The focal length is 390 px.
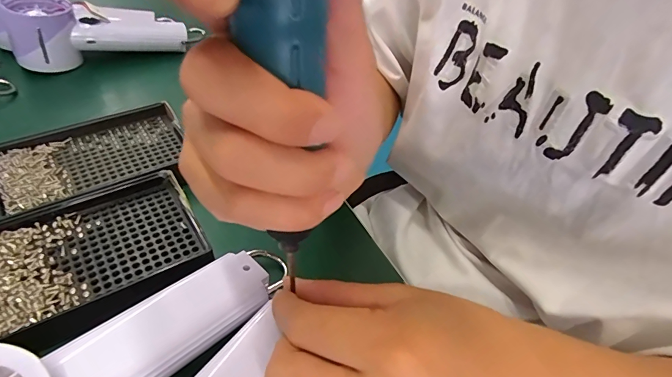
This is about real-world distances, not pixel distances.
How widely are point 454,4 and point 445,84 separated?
50mm

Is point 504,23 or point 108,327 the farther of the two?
point 504,23

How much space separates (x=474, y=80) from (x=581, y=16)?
7.4cm

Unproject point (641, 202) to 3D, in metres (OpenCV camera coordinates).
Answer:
(0.169, 0.009, 0.226)

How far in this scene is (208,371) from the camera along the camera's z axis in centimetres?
18.0

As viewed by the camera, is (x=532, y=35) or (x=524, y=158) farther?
(x=524, y=158)

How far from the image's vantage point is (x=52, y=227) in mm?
257

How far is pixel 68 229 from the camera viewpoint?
10.16 inches

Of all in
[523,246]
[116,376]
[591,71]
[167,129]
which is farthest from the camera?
[167,129]

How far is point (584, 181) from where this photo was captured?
0.239 meters

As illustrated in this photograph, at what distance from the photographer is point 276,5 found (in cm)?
11.8

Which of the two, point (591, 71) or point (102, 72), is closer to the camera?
point (591, 71)

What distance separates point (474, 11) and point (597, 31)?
0.076 m

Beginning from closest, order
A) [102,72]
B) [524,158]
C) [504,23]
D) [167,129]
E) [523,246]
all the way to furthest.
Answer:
1. [504,23]
2. [524,158]
3. [523,246]
4. [167,129]
5. [102,72]

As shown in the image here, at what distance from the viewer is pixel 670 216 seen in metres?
0.222

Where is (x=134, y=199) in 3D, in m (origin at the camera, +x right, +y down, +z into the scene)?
(-0.149, 0.008, 0.283)

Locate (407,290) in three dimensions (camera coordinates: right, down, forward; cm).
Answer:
(3.5, 5.1, 19.5)

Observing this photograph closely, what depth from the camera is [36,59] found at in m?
0.410

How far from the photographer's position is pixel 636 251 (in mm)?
250

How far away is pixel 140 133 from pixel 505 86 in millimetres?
290

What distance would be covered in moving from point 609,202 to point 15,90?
523 millimetres

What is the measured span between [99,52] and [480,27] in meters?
0.413

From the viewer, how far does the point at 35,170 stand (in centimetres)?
29.1
